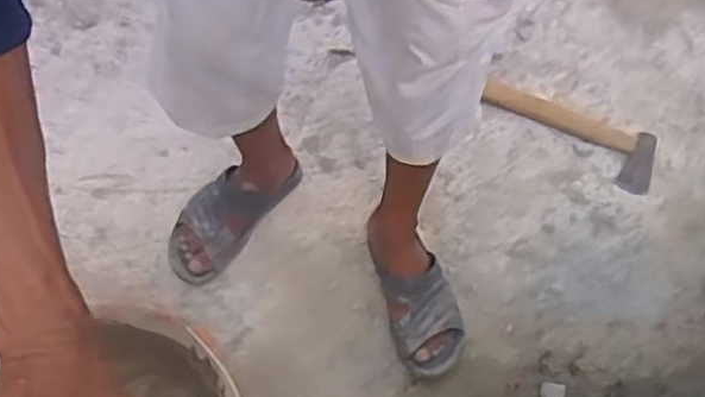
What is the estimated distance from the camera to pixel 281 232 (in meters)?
1.17

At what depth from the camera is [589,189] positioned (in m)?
1.26

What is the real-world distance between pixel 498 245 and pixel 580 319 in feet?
0.57

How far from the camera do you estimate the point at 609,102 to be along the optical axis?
1359 mm

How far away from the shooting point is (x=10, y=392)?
1.372 feet

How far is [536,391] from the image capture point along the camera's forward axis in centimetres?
108.6

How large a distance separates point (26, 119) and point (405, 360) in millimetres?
755

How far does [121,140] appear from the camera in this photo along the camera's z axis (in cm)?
120.3

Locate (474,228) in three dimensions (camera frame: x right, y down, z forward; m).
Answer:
(0.204, 0.050, 1.198)

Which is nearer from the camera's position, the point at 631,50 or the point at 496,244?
the point at 496,244

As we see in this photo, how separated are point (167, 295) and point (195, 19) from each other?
548 millimetres

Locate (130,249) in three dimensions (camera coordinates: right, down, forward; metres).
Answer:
(-0.346, 0.079, 1.136)

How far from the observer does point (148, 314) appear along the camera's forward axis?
2.934 ft

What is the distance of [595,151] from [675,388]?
428 mm

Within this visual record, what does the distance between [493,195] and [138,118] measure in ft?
2.04

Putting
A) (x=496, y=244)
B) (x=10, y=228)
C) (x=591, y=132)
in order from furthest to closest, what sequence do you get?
(x=591, y=132) > (x=496, y=244) > (x=10, y=228)

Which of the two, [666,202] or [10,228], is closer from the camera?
[10,228]

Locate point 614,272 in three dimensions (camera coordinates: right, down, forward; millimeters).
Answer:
(431, 122, 1182)

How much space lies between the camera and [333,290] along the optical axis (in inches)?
44.51

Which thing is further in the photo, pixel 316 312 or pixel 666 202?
pixel 666 202

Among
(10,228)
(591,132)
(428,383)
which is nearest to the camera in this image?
(10,228)

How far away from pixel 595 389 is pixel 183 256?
26.28 inches

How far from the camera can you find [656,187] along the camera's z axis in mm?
1278
